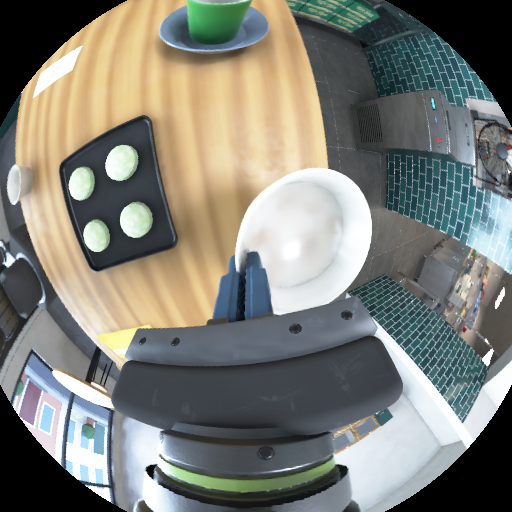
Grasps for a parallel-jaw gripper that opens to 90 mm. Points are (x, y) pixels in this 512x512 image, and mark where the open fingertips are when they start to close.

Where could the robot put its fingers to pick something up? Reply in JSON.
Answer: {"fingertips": [[120, 187], [131, 138]]}

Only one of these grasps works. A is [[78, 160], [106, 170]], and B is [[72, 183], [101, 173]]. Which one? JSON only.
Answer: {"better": "B", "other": "slips"}

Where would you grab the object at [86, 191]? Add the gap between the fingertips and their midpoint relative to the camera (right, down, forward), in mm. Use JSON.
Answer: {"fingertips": [[71, 199], [103, 169]], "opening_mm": 80, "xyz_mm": [-251, -105, 149]}

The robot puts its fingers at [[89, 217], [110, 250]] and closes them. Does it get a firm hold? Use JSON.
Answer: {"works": true}

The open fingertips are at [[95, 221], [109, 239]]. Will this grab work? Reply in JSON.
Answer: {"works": false, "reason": "too_narrow"}

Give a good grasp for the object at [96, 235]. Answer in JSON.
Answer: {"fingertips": [[91, 213], [110, 251]]}

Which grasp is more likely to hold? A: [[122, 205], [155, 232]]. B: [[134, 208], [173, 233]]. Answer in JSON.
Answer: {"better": "A", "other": "finger_hits_object"}

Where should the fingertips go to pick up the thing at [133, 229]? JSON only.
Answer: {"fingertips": [[128, 197], [150, 238]]}

